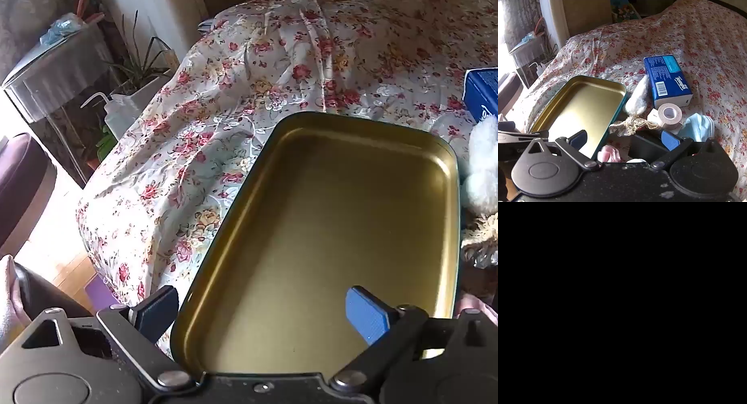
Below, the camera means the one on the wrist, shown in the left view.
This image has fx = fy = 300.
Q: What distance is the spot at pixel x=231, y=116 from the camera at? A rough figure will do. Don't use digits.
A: Forty-two centimetres
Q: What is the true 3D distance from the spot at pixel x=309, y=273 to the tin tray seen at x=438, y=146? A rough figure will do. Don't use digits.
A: Twenty centimetres
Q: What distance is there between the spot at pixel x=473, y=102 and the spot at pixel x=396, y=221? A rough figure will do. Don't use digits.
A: Twenty centimetres
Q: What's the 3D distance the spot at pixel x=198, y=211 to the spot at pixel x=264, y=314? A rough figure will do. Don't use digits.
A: Fourteen centimetres
